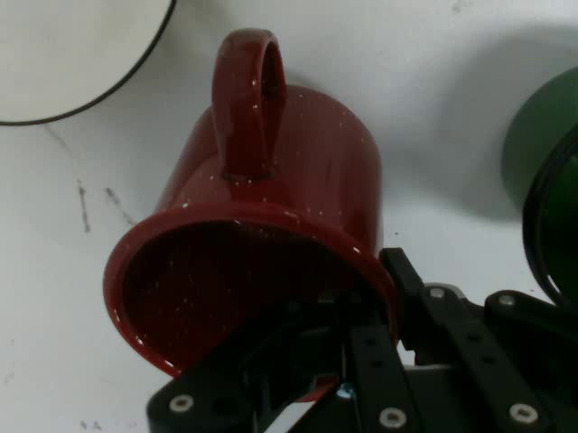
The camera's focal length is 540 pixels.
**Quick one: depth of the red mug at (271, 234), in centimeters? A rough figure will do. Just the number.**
25

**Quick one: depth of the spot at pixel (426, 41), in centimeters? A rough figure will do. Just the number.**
24

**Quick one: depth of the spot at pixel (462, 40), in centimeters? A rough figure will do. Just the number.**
23

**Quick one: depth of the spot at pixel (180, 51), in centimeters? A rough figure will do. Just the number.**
25

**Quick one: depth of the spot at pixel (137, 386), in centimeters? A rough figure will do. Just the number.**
34

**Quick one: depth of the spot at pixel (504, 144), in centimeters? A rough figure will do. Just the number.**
25

